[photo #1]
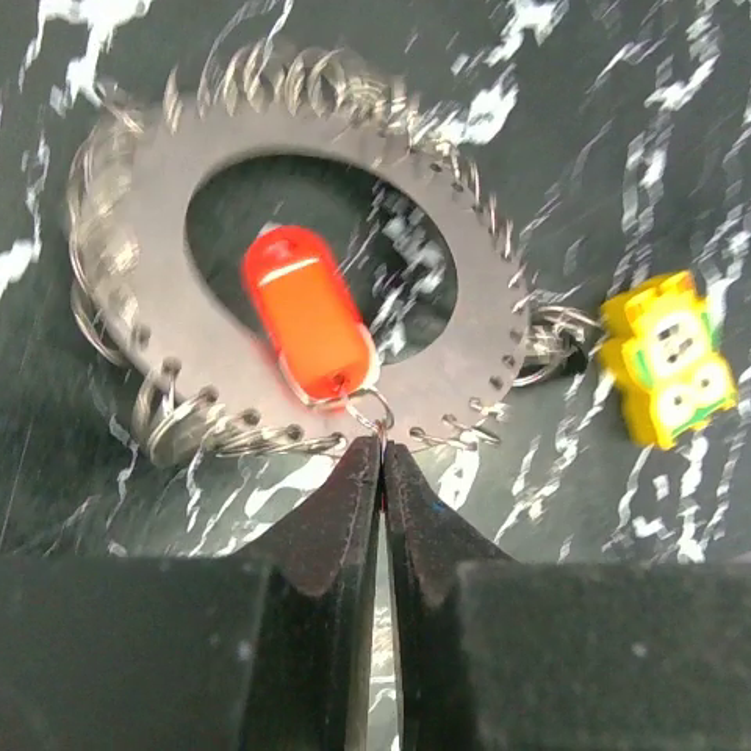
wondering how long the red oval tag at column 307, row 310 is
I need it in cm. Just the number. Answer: 5.6
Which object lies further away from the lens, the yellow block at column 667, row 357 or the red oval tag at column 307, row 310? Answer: yellow block
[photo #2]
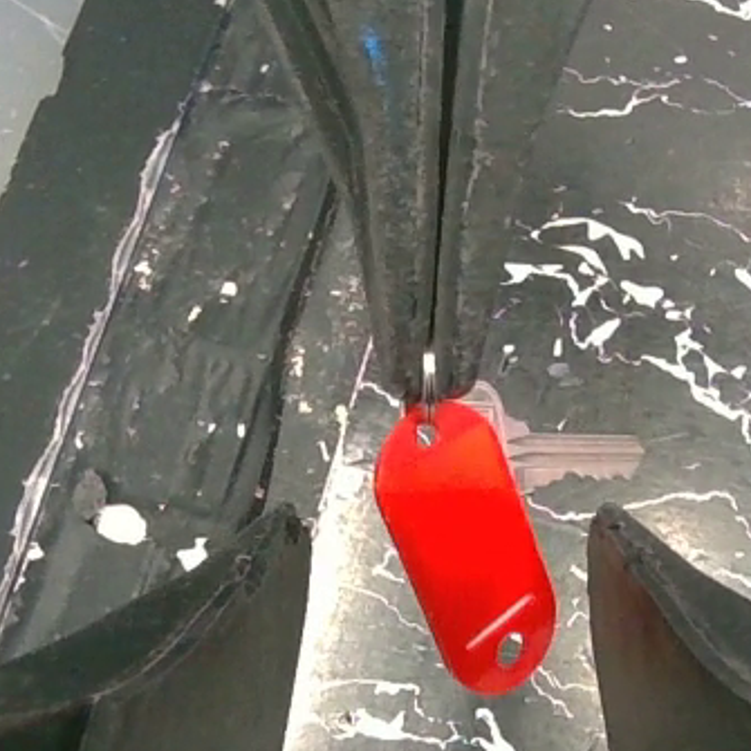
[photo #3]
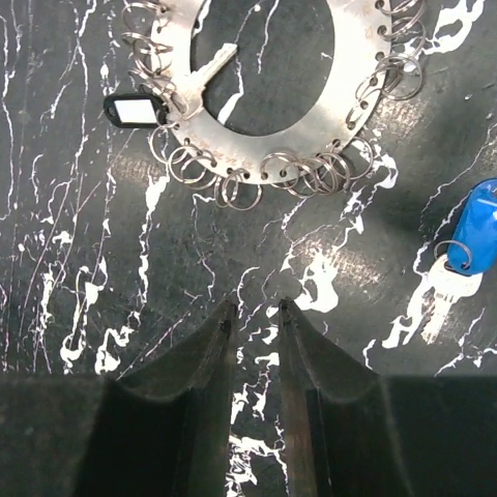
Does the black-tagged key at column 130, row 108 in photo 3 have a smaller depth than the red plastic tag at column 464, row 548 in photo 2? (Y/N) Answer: N
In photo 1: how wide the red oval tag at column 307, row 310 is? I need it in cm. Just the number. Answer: 2.9
